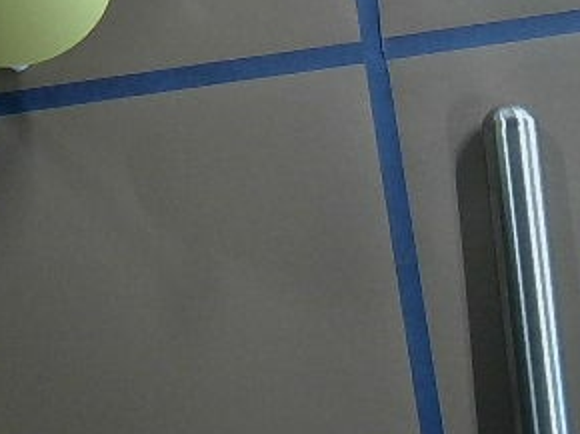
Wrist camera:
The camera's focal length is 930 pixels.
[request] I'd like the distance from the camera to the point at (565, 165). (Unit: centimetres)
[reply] 39.5 centimetres
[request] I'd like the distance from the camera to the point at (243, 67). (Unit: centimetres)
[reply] 40.4 centimetres
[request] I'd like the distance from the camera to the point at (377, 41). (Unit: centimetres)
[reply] 40.1 centimetres
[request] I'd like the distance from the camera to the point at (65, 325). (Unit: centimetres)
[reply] 40.4 centimetres
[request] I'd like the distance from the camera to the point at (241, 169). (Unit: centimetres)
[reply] 40.2 centimetres
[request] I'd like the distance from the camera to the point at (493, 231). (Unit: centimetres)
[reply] 39.4 centimetres
